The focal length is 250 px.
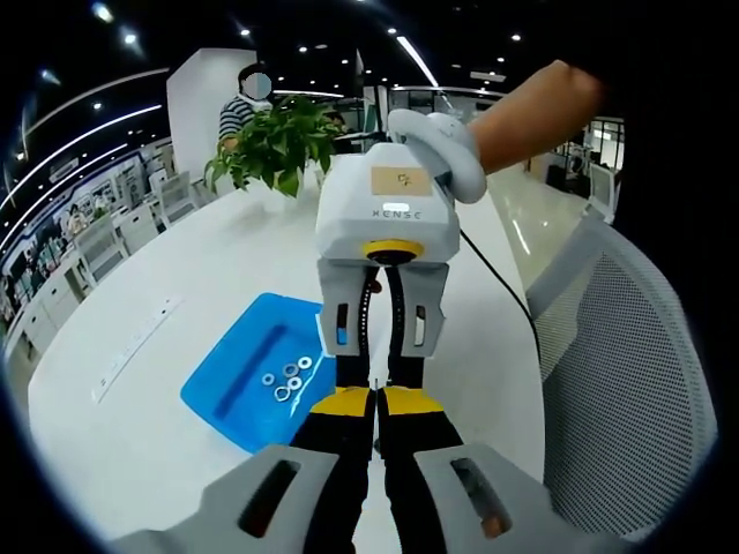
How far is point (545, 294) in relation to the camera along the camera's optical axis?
0.297 m

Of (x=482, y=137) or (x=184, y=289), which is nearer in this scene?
(x=482, y=137)

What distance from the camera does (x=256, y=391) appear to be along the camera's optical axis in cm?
22.2

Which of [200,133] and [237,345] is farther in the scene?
[200,133]

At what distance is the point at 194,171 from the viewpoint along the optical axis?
2.293 m

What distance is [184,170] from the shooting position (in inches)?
90.25

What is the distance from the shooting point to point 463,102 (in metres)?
4.470

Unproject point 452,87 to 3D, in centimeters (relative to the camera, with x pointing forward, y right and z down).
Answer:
(426.6, 184.9, -454.6)

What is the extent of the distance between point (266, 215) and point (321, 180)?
212 millimetres

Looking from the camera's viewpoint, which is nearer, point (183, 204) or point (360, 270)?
point (360, 270)

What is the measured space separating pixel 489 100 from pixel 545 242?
4.558 meters

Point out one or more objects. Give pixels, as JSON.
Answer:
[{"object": "mesh-backed chair", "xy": [629, 381]}]

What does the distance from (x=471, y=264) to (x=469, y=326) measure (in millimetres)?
145

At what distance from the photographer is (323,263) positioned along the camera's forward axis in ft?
0.501

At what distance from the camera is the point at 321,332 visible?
153 mm

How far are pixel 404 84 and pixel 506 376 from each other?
20.426ft

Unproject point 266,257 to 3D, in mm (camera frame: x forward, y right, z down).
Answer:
(455, -217, -40)

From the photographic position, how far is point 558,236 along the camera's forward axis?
222.8 cm
